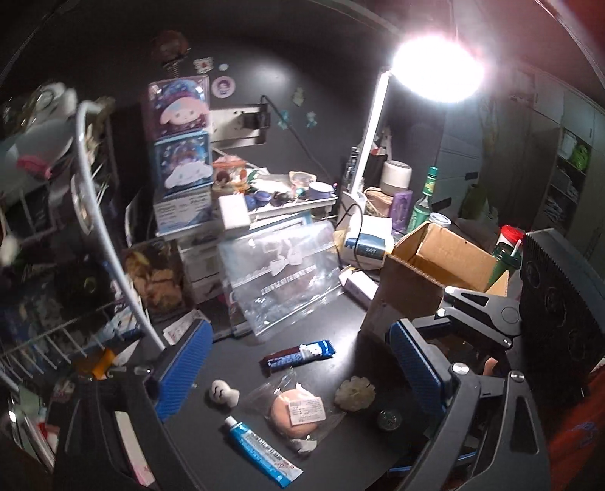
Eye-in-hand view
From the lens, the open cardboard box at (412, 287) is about 0.264 metres away.
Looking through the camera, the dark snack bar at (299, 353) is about 0.334 metres away.
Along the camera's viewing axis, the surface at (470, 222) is 1.129 metres out.
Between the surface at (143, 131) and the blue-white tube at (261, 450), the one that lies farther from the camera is the surface at (143, 131).
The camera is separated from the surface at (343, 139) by 0.624 metres.
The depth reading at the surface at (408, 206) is 0.663 metres.
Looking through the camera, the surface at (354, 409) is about 0.267 metres away.
